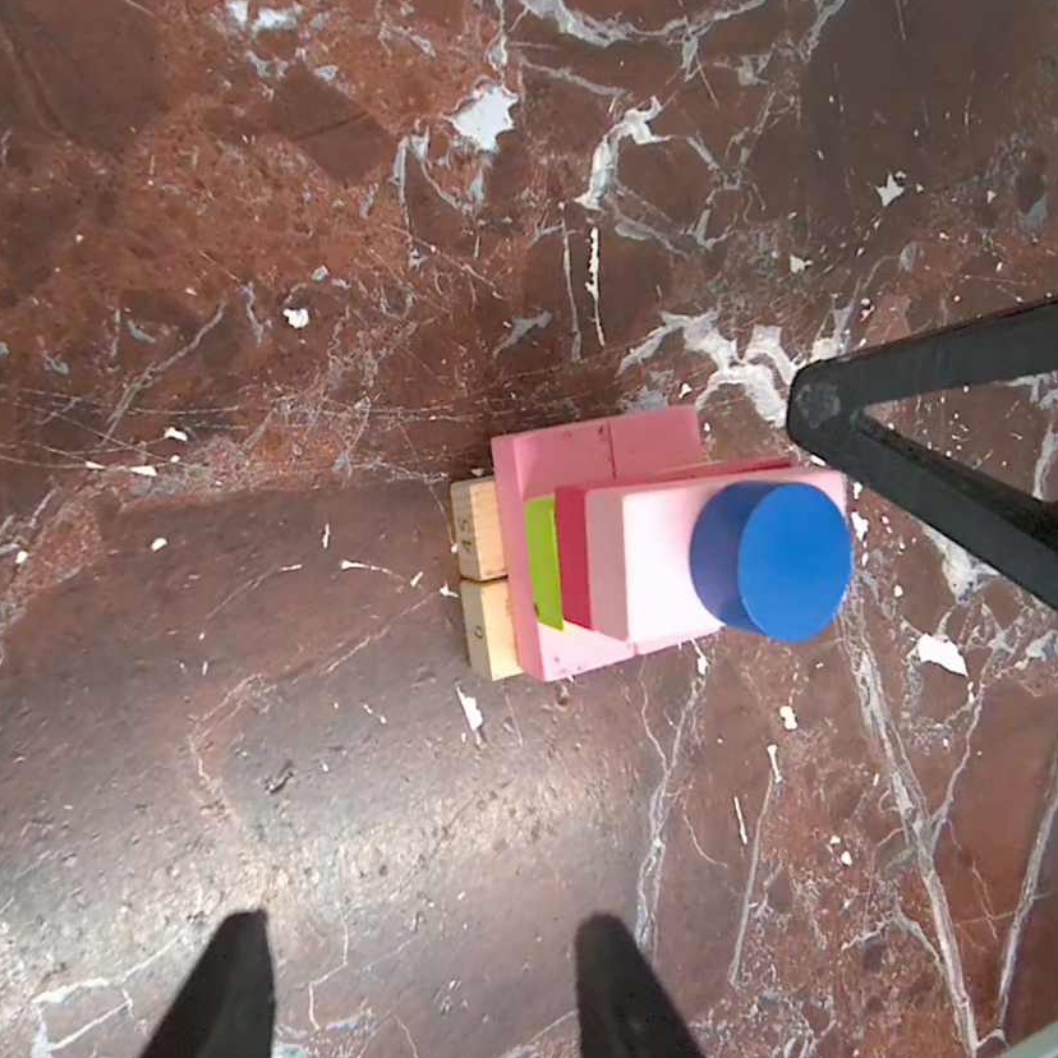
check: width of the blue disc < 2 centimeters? No
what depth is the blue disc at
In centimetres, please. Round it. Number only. 17
